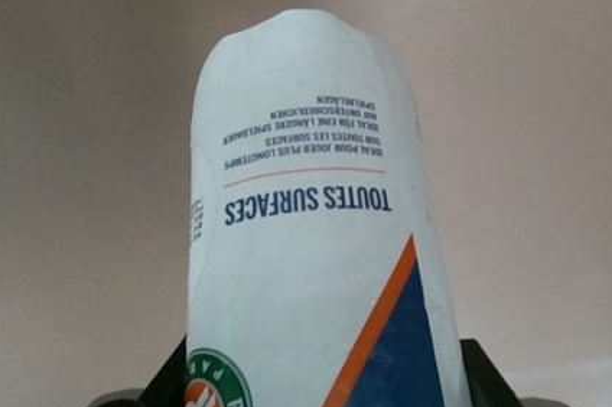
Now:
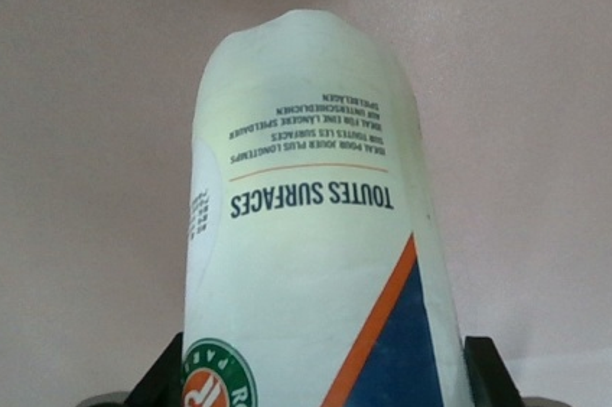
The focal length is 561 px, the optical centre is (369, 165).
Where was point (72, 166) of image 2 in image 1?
[38, 199]
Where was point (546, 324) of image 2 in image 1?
[497, 343]
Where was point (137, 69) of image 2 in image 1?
[100, 112]
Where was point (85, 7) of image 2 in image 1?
[51, 57]
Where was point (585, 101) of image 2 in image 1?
[518, 140]
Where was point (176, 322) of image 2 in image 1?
[140, 345]
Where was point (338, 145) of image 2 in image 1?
moved
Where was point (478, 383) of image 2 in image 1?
on the gripper
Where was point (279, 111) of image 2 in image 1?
moved
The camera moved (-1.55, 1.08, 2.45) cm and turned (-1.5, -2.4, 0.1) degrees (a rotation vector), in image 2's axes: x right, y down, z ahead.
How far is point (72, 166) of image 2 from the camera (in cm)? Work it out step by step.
In image 1: (38, 199)
Lens distortion: small
Corrected for the turn = (38, 199) rotated by (1.5, 2.4, -0.1) degrees = (69, 184)
Parallax in y = 184 - 166 = 18 px
Pixels from centre = 184 - 165 = 19 px
Depth = (focal length · move down - pixels from centre · move ahead) / parallax = (561 · 1.08 - 19 · 2.45) / 18 = (605.88 - 46.55) / 18 = 559.33 / 18 = 31.1 cm
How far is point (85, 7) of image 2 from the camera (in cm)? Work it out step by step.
In image 1: (51, 57)
Lens distortion: small
Corrected for the turn = (51, 57) rotated by (1.5, 2.4, -0.1) degrees = (80, 45)
Parallax in y = 45 - 7 = 38 px
Pixels from centre = 45 - 165 = -120 px
Depth = (focal length · move down - pixels from centre · move ahead) / parallax = (561 · 1.08 - (-120) · 2.45) / 38 = (605.88 - (-294)) / 38 = 899.88 / 38 = 23.7 cm
